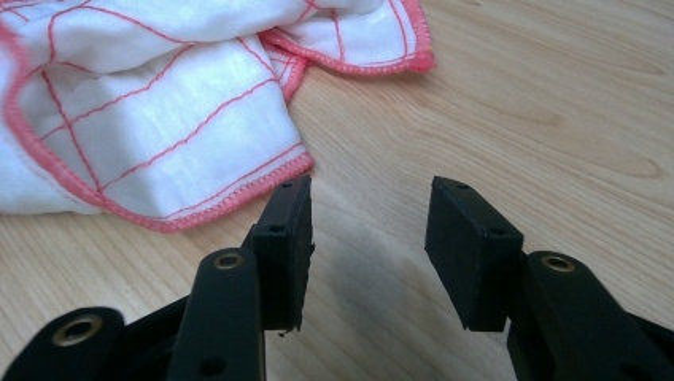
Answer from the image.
### Estimate depth: the cloth at (161,119). [inches]
~6.4 in

### How do the point at (221,264) and the point at (639,292) compare, which is closer to the camera?
the point at (221,264)

### Camera-to-point at (123,199) range? [inches]
~5.6 in

### Report the point-to-point distance between the point at (123,199) and the cloth at (161,119). [inches]
~1.7 in

### Roughly how far is the point at (639,292) from the point at (135,19) in the actual scene? [inches]
~8.7 in

### The point at (326,70): more than 10 in from the lens or not? Write 1 for yes and 0 for no.
0

